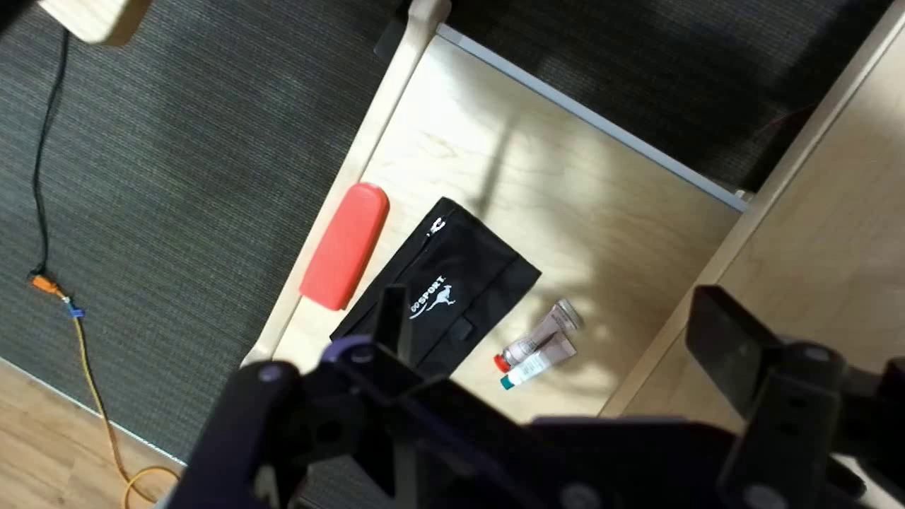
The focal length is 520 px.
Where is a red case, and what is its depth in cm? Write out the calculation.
Pixel: (343, 249)
Endpoints: (319, 302), (377, 186)
Size in the image = sqrt((377 - 319)^2 + (302 - 186)^2) = 130 px
Real size: about 11.4 cm
Depth = focal length * real size / size in the image = 520 * 11.4 / 130 = 45.6 cm
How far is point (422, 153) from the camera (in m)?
0.425
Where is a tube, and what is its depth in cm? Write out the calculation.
Pixel: (557, 350)
Endpoints: (501, 378), (569, 341)
Size in the image = sqrt((569 - 501)^2 + (378 - 341)^2) = 77 px
Real size: about 6.8 cm
Depth = focal length * real size / size in the image = 520 * 6.8 / 77 = 45.9 cm
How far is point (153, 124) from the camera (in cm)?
122.2
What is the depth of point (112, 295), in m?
1.362
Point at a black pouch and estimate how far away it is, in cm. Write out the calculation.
Pixel: (466, 276)
Endpoints: (386, 264), (478, 340)
Size in the image = sqrt((478 - 386)^2 + (340 - 264)^2) = 119 px
Real size: about 10.3 cm
Depth = focal length * real size / size in the image = 520 * 10.3 / 119 = 45.0 cm
